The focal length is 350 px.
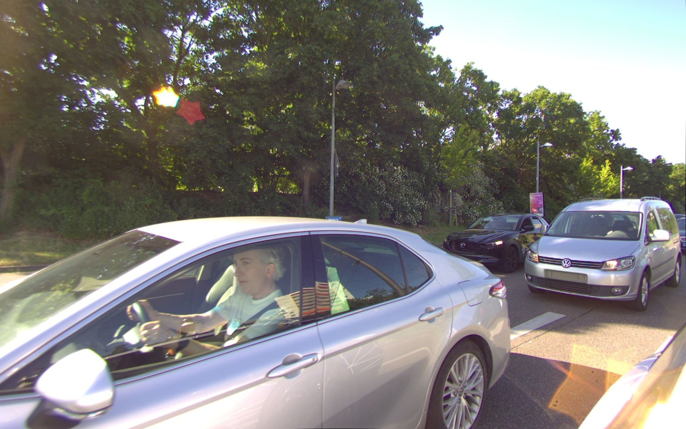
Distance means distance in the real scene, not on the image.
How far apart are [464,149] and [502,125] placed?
833cm

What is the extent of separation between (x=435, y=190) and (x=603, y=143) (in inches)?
1558

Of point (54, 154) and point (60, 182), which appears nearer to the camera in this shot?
point (60, 182)

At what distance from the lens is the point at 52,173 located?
13015 millimetres

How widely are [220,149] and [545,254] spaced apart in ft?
33.0

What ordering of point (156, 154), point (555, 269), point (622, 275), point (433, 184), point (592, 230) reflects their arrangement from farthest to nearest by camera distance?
point (433, 184) → point (156, 154) → point (592, 230) → point (555, 269) → point (622, 275)

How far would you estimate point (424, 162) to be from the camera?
2393 cm

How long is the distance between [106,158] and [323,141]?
8.80m

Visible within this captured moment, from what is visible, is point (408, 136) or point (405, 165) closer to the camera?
point (408, 136)

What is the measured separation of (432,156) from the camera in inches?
1060

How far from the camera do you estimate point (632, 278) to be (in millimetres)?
5393

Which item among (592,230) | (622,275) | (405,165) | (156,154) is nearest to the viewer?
(622,275)

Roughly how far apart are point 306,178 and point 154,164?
7117 mm

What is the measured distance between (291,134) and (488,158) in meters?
22.1

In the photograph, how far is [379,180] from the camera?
21215 millimetres

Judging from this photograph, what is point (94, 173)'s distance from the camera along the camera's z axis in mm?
13775

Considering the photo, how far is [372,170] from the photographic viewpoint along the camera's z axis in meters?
20.1

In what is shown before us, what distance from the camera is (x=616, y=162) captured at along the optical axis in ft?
175

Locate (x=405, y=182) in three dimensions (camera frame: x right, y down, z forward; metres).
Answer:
(4.10, -1.67, 21.64)

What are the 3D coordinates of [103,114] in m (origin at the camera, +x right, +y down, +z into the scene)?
(-7.48, -2.96, 11.32)

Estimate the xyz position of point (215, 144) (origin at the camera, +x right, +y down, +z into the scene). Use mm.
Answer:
(-4149, -2134, 11983)

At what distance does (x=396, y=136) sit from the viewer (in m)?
15.2

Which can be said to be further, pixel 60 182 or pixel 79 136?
pixel 79 136
